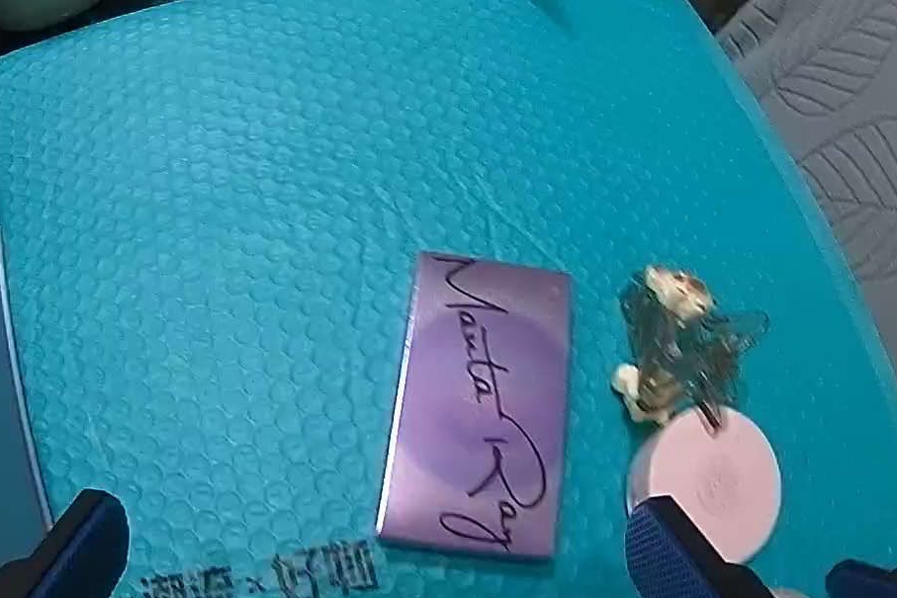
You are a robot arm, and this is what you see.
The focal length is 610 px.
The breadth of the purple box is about 0.05 meters.
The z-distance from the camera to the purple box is 0.17 meters.
